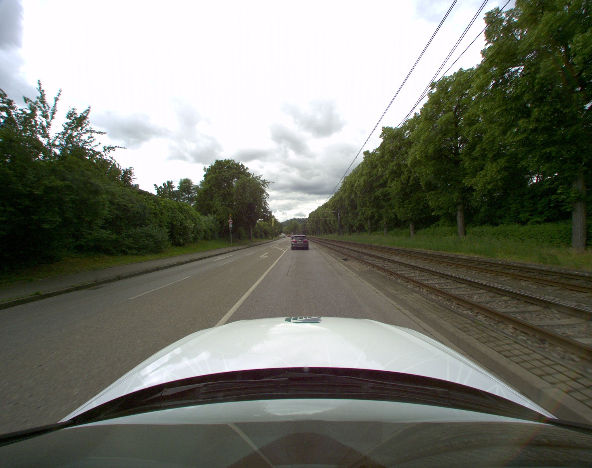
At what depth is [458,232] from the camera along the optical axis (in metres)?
19.6

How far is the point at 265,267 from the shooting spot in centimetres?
1052

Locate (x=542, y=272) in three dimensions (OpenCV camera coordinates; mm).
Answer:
(8530, 1385, 7787)

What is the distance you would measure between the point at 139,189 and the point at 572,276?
80.2 feet

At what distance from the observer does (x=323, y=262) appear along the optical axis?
39.9ft

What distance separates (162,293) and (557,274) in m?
12.4

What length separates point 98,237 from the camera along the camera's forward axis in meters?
12.6

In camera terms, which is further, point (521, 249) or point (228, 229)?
point (228, 229)

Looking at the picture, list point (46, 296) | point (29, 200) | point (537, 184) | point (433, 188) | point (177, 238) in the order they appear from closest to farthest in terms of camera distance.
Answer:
point (46, 296), point (29, 200), point (537, 184), point (177, 238), point (433, 188)

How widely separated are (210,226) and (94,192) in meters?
22.0

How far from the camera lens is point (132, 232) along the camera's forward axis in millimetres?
14835

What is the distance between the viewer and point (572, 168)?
34.3ft

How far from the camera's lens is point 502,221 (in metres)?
16.2

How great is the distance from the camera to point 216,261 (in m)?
14.2

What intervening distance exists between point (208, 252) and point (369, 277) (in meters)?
18.8

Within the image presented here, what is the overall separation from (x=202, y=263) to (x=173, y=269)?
2447 millimetres

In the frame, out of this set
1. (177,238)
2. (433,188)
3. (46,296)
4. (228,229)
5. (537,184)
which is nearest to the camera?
(46,296)

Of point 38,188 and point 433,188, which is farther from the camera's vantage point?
point 433,188

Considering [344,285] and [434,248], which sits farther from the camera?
[434,248]

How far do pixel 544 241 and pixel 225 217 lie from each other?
33.9 metres

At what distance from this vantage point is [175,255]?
1750 cm

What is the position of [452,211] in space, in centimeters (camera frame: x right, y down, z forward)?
(1587, -224, 2314)

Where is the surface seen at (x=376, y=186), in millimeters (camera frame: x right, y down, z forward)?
(11320, -6732, 32934)
